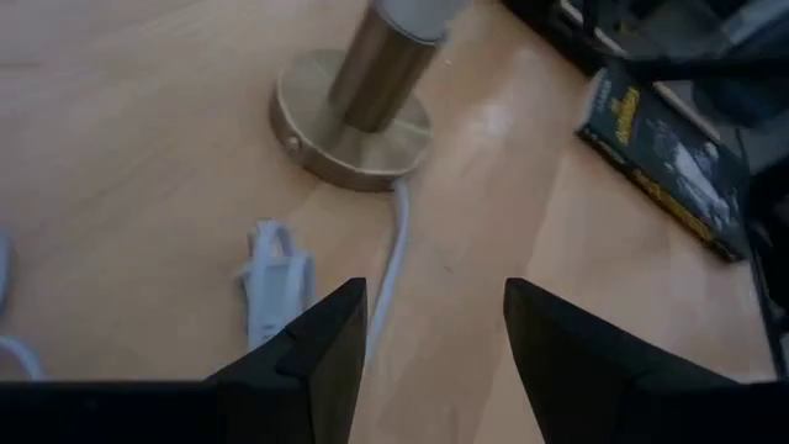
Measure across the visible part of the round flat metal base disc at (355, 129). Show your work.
Physical size ≈ 8.9 cm
Opposite edges: (278, 80), (415, 167)
Size in the image = sqrt((415 - 278)^2 + (167 - 80)^2) = 162 px
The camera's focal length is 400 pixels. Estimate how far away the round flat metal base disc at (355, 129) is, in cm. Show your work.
Distance from the camera = focal length * physical size / size in the image = 400 * 8.9 / 162 = 22.0 cm
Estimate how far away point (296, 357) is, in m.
0.06
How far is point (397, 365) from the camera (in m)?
0.18
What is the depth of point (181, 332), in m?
0.15
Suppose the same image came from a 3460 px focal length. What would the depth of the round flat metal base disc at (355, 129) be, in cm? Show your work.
Distance from the camera = focal length * physical size / size in the image = 3460 * 8.9 / 162 = 190.1 cm
